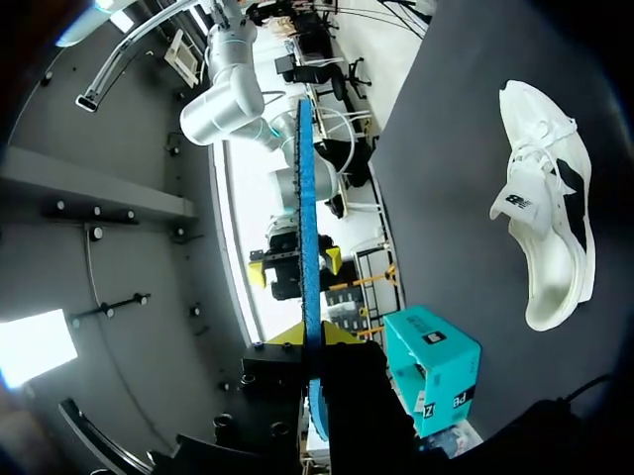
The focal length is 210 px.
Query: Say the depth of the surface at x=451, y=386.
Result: around 329 mm
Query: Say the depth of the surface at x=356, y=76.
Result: around 2465 mm
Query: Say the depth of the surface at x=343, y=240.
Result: around 3193 mm
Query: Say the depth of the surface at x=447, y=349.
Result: around 381 mm
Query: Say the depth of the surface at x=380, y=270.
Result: around 3143 mm
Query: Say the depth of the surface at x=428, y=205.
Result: around 526 mm
